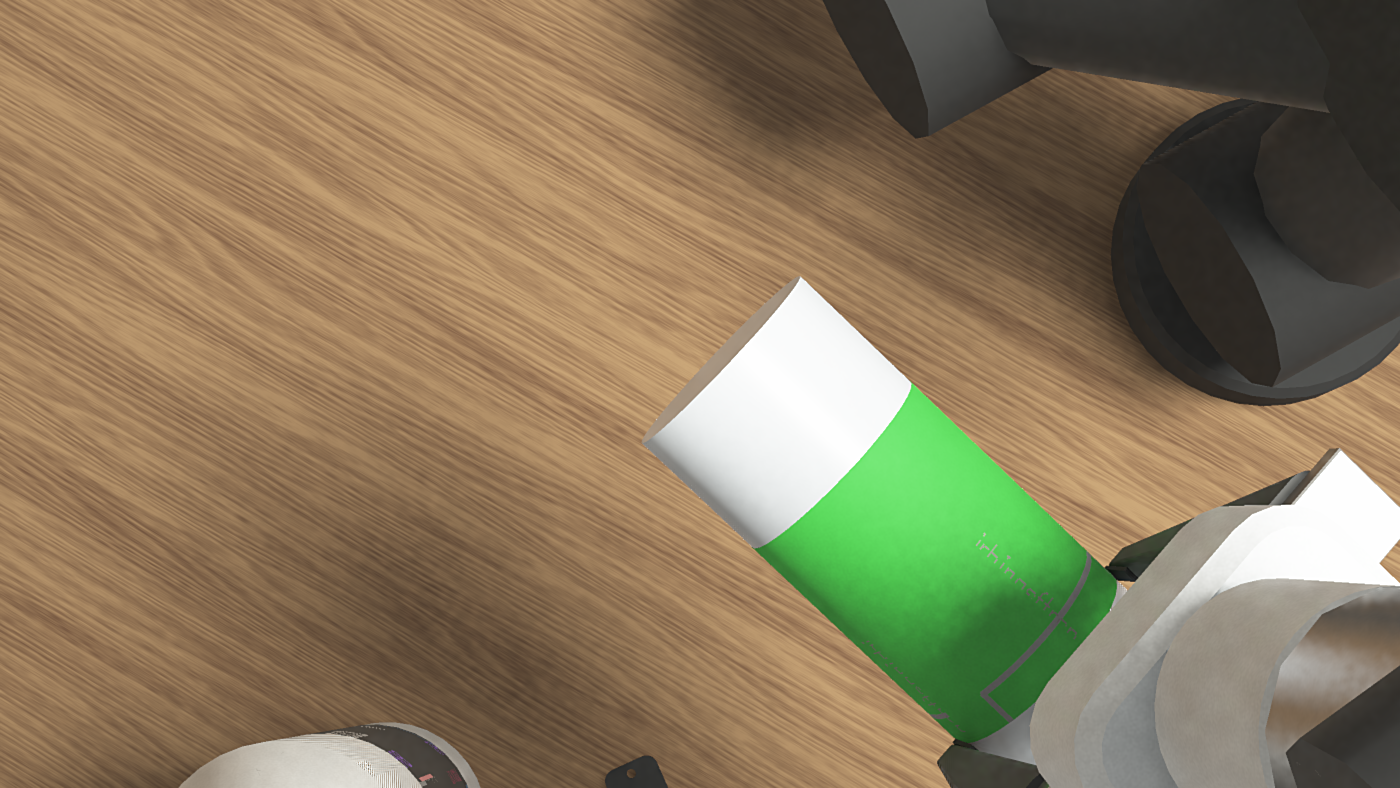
The spot at pixel (339, 732) lies at roughly 31.0 inches from the camera.
Looking at the spot at pixel (1174, 210) and the spot at pixel (1240, 19), what sits nearer the lens is the spot at pixel (1240, 19).
The camera sees the spot at pixel (1209, 776) at a depth of 15.3 inches.
The spot at pixel (856, 654) appears at a camera distance of 36.7 inches.
